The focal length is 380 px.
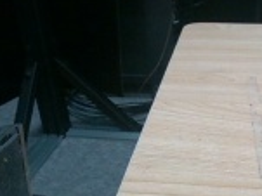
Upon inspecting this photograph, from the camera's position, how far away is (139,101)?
1503mm

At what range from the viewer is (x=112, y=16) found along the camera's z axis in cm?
136.8

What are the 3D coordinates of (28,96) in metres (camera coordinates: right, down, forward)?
(-0.281, -0.002, 1.088)

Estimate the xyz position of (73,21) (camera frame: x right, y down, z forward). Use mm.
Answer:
(-198, -268, 1392)

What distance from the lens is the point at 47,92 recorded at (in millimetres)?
1188

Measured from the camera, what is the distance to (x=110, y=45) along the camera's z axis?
4.647 feet

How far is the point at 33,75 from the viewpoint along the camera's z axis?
1.106m

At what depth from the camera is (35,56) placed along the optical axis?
1099mm

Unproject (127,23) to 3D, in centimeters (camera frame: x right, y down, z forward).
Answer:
(-0.9, -26.5, 138.9)

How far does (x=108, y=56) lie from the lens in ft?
4.707

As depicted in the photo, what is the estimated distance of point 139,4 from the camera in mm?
1351

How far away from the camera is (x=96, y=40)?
141.5 cm
